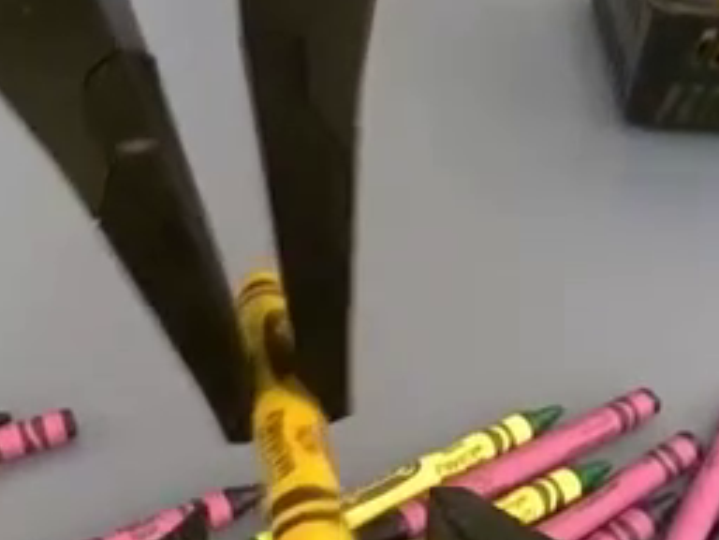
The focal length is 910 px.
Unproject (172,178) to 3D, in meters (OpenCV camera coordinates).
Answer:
(-0.022, -0.011, 0.108)

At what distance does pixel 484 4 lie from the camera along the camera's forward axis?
379 millimetres

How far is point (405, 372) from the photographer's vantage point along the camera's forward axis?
25.4 centimetres

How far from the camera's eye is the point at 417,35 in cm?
36.0

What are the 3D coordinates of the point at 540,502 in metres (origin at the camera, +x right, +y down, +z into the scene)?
(0.043, 0.057, 0.226)

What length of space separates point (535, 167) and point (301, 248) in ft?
0.713

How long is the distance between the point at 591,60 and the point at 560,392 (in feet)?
0.506

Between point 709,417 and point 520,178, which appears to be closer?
point 709,417

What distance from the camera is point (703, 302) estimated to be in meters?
0.286

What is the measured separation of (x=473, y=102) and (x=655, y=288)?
3.69 inches

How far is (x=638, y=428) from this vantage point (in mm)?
251

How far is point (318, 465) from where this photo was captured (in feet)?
0.337

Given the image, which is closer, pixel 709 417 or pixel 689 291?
pixel 709 417

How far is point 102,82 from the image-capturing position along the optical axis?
0.103 m

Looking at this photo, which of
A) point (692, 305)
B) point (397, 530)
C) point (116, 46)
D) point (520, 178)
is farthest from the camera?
point (520, 178)

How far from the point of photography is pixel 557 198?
1.012 ft

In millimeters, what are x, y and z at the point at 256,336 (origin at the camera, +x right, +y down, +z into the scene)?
(-14, 9, 126)

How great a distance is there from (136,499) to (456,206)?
0.462ft

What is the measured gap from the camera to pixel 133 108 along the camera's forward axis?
0.342 feet

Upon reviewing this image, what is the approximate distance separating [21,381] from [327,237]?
154 millimetres

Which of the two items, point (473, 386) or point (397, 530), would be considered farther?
point (473, 386)

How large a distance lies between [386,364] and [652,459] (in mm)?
71

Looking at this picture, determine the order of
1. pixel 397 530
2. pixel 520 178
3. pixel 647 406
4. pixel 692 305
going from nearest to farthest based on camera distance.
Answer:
pixel 397 530, pixel 647 406, pixel 692 305, pixel 520 178
